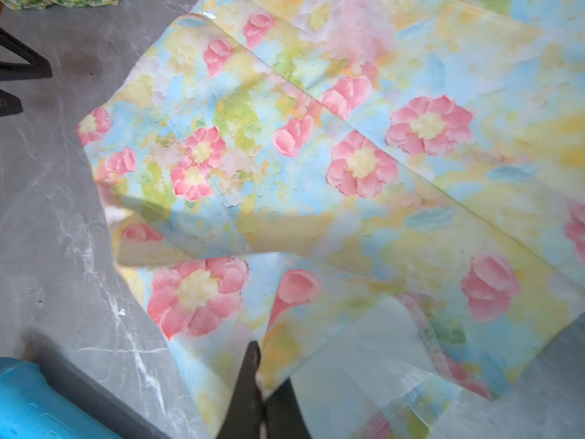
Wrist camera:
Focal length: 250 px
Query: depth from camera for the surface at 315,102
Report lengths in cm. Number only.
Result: 19.7
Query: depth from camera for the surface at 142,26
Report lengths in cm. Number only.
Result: 25.8
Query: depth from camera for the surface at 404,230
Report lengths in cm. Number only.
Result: 17.4
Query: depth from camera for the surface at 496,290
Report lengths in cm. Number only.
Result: 16.1
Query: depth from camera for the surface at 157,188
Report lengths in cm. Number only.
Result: 21.3
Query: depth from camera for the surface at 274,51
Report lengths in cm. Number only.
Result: 21.2
